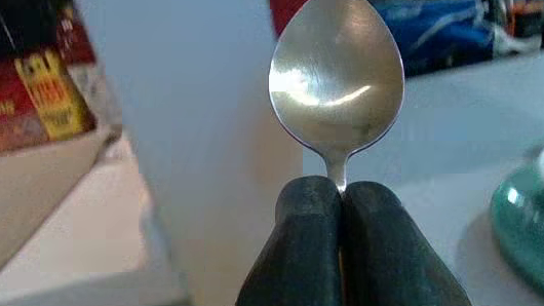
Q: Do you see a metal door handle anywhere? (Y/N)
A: N
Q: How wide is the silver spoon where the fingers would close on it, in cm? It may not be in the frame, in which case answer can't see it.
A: approx. 4.5 cm
